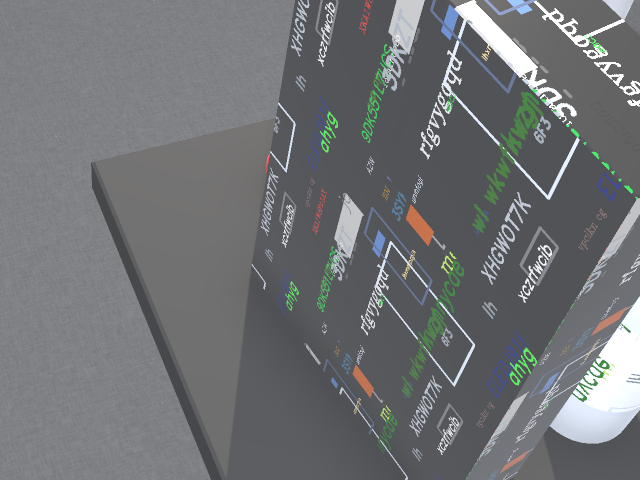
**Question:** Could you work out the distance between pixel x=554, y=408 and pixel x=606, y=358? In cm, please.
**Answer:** 5.0 cm.

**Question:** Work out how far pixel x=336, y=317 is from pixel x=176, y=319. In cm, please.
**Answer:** 10.6 cm.

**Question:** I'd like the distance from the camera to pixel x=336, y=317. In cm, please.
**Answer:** 59.7 cm.

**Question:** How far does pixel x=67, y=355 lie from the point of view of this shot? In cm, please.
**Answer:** 137.7 cm.

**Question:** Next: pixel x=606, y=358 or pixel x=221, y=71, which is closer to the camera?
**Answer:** Pixel x=606, y=358.

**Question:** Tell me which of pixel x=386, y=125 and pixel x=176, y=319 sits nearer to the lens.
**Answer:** Pixel x=386, y=125.

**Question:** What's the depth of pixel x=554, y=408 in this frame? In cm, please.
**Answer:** 54.2 cm.

